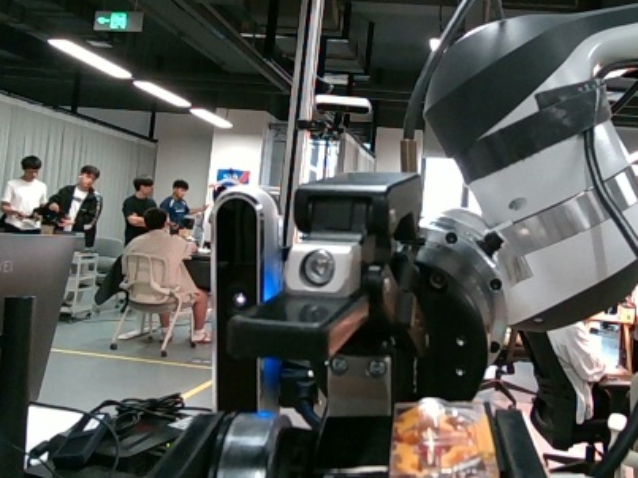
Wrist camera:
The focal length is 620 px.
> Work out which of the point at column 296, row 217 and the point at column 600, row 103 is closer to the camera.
the point at column 296, row 217
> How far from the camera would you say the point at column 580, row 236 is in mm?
300 millimetres
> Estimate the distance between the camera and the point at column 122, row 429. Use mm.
1211 millimetres
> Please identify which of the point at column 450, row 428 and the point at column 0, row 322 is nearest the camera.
the point at column 450, row 428
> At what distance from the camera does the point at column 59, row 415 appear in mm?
1288 millimetres
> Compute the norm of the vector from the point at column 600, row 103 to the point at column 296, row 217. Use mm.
198 millimetres
